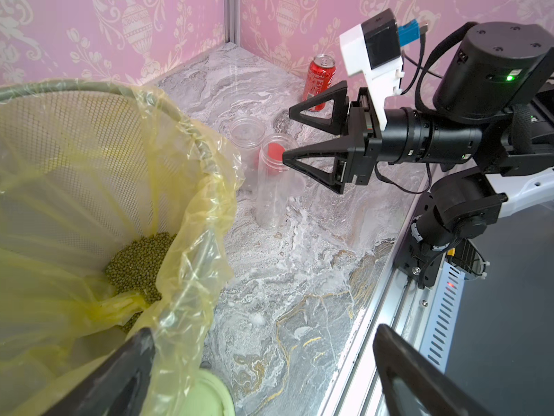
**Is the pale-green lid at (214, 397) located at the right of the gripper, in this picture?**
No.

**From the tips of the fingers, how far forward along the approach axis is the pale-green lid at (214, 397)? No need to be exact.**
Approximately 5 centimetres.

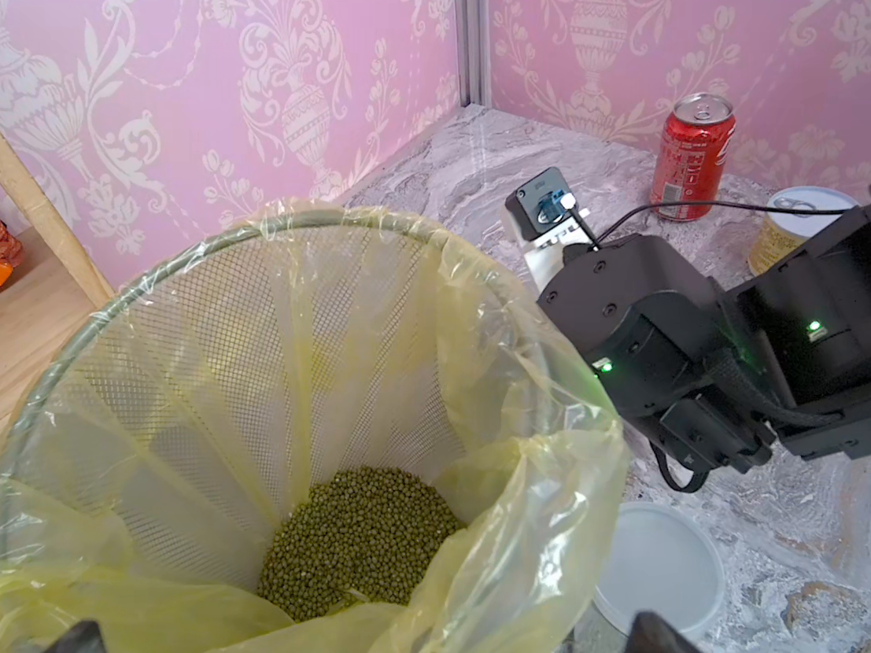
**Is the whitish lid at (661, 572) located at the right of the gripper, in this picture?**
Yes.

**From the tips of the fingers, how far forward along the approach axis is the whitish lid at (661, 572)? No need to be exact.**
Approximately 10 centimetres.

